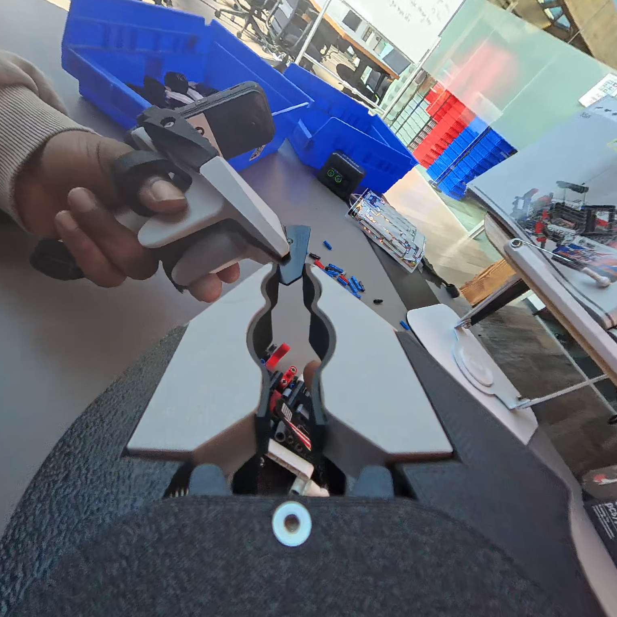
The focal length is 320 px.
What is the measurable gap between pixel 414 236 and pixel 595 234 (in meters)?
0.30

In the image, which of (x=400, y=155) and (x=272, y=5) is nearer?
(x=400, y=155)

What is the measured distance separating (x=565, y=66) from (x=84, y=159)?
4.93 metres

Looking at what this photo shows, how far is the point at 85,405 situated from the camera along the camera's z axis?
7.82 inches

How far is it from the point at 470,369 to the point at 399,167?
0.47m

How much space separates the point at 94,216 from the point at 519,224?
0.45 m

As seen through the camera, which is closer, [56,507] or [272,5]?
[56,507]

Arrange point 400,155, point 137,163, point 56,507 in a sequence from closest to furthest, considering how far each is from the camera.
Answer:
point 56,507 → point 137,163 → point 400,155

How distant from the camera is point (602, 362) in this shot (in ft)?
1.19

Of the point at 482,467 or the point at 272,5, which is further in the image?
the point at 272,5

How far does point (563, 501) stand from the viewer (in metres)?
0.42

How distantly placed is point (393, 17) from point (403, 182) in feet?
5.49

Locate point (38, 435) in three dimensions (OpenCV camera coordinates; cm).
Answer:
(-15.1, 7.0, 17.8)

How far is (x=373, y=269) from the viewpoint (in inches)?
20.68

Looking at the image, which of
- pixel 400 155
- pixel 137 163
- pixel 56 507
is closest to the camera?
pixel 56 507

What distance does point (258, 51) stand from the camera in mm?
3721

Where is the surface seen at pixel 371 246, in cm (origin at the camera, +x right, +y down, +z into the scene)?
(10.9, -11.2, 57.4)

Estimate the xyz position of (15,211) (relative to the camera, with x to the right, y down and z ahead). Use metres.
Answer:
(-0.178, -0.060, 0.187)

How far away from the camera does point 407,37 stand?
2588 millimetres

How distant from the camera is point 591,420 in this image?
2.58 meters

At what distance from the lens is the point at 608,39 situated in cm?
343.6

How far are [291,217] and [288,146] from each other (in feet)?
0.81

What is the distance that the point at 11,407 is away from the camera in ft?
0.58
